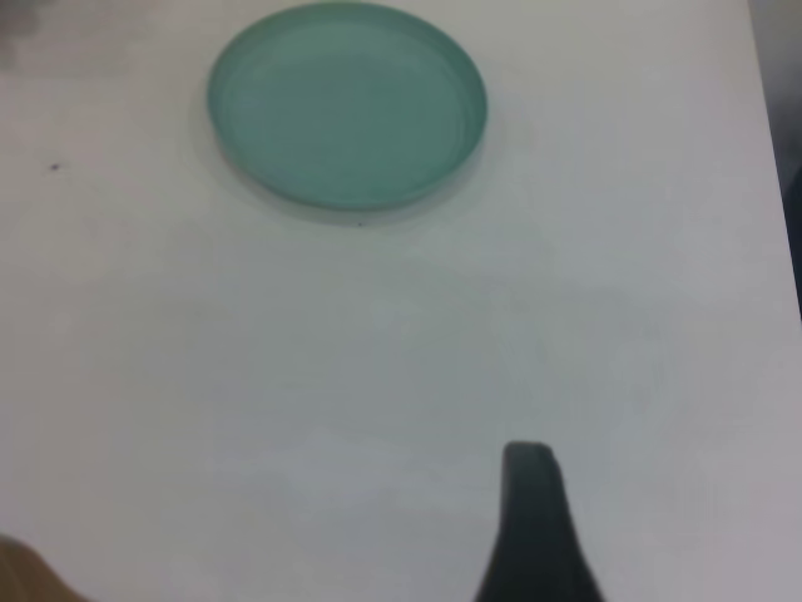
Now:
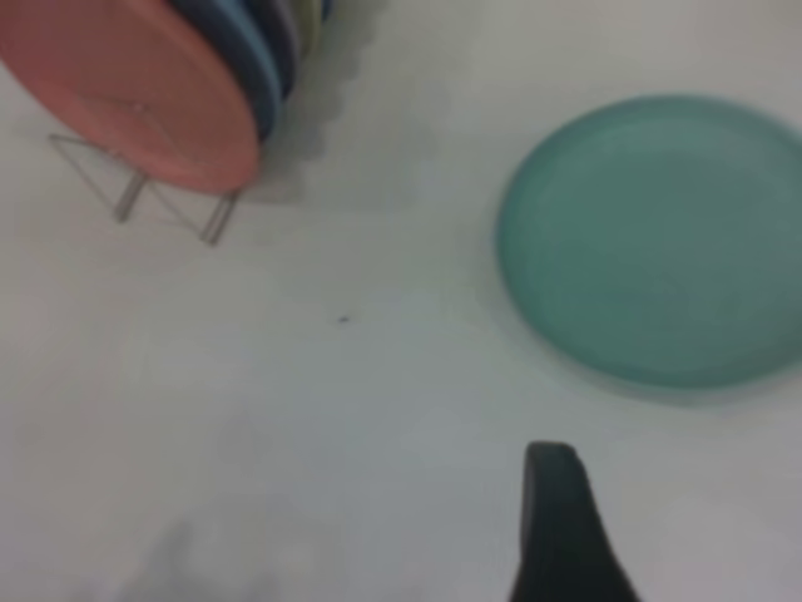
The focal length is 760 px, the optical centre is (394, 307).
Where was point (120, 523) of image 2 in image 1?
out of view
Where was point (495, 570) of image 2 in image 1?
[217, 352]
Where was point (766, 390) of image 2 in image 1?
[428, 218]
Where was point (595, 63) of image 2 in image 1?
out of view
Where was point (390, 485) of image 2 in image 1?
[118, 296]
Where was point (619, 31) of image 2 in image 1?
out of view
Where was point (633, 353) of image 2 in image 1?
[332, 192]
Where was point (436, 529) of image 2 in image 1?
[163, 327]
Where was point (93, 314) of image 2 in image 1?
out of view
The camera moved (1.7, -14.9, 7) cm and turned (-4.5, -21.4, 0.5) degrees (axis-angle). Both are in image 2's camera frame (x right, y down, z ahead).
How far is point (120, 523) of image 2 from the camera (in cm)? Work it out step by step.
Same point in image 1: out of view, so can't triangulate
Estimated depth: about 47.5 cm
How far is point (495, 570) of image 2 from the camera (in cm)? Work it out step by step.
Same point in image 1: (217, 352)
Lens distortion: small
Without the rotation = (217, 352) rotated by (4.5, 21.4, -0.5) degrees = (505, 292)
Parallax in y = 292 - 570 = -278 px
Pixels from centre = 292 - 307 = -15 px
Depth = (focal length * move down - pixels from centre * move ahead) / parallax = (760 * (-14.9) - (-15) * 7) / (-278) = (-11324 - (-105)) / (-278) = -11219 / (-278) = 40.4 cm
